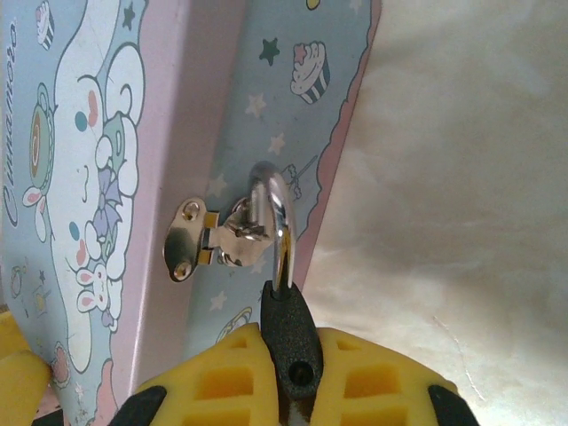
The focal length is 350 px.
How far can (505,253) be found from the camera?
99 mm

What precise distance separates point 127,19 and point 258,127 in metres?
0.038

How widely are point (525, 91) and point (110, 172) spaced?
0.367 ft

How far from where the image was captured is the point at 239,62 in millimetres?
76

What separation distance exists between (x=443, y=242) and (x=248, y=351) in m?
0.070

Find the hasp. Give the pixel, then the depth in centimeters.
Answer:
(191,250), 8.8 centimeters

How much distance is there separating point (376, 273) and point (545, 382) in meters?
0.055

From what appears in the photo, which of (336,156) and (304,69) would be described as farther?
(336,156)

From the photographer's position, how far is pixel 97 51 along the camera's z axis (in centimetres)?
8.8

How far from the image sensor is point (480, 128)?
10.0cm

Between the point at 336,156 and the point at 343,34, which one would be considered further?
the point at 336,156

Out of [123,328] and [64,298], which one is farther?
[64,298]

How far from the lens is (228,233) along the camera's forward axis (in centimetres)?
9.2

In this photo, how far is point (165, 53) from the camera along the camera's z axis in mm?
69

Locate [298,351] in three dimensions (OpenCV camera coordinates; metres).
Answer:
(0.003, 0.029, 0.075)

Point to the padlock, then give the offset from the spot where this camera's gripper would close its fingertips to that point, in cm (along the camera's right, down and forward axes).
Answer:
[286,330], offset (0.0, -0.9, -1.3)

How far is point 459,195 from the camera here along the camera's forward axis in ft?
0.346

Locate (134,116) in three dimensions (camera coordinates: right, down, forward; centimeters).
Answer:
(-3.4, -2.3, 7.9)

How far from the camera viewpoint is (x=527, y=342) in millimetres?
97
